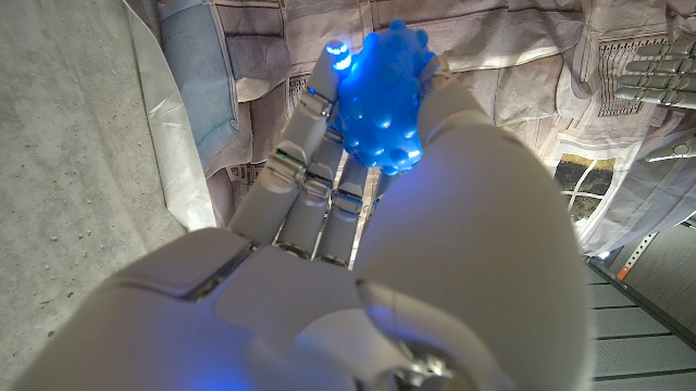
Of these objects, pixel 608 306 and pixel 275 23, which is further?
pixel 608 306

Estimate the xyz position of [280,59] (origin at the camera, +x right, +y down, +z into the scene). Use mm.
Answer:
(-174, -322, 585)

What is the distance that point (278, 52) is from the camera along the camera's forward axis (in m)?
0.58

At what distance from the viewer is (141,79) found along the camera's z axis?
569 mm

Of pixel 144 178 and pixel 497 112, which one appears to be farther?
pixel 497 112

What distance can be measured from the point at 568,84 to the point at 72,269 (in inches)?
46.10

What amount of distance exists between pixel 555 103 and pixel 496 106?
0.557 ft

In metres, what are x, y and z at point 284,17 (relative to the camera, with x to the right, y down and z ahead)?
(-0.153, -0.388, 0.548)

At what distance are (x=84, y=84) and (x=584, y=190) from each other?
4.326 ft

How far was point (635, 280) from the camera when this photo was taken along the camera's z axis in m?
1.73

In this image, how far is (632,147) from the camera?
735 mm

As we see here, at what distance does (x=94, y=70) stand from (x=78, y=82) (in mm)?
43

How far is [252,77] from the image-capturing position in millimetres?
632

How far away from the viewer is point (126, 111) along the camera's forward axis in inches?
21.22

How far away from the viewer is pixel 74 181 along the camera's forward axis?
16.84 inches

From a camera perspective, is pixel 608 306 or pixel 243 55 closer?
pixel 243 55

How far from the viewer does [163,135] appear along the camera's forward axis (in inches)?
23.71

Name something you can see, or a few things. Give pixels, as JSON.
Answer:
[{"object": "ball", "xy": [380, 100]}]
